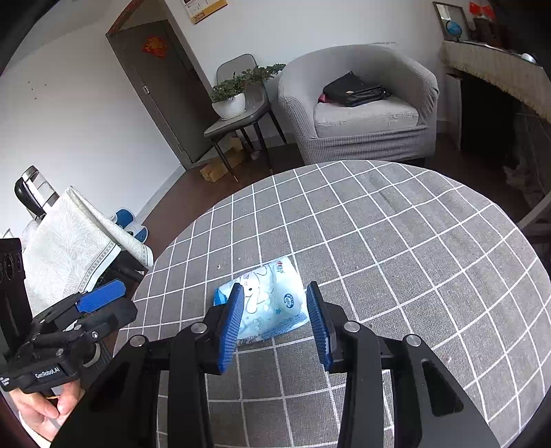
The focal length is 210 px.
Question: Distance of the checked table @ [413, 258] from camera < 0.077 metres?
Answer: no

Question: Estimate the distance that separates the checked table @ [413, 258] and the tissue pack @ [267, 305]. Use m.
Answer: around 0.123 metres

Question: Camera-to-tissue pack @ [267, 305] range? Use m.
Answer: around 0.154 metres

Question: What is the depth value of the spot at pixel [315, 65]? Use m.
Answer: around 0.940 metres

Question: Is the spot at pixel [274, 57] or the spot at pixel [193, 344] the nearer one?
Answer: the spot at pixel [193, 344]

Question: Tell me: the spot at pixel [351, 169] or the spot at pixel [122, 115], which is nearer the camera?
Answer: the spot at pixel [351, 169]

